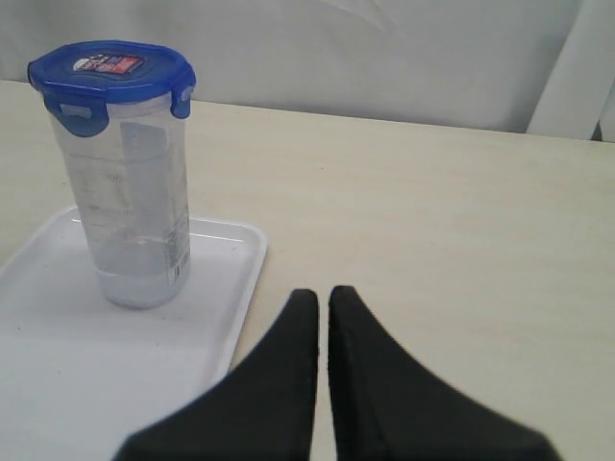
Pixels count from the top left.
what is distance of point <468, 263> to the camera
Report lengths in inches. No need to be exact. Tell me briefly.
Looking through the camera, point <468, 263> is about 18 inches away.
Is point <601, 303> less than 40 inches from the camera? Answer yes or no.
Yes.
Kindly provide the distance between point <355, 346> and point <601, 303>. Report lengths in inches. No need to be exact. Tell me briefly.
The vector from point <355, 346> to point <601, 303> has a length of 16 inches.
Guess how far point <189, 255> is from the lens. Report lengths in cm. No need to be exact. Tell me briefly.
From the lens, point <189, 255> is about 39 centimetres away.
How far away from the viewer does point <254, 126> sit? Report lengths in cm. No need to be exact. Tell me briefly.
The camera sees point <254, 126> at a depth of 65 centimetres.
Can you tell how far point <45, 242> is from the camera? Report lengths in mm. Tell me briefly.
The distance from the camera to point <45, 242> is 407 millimetres.
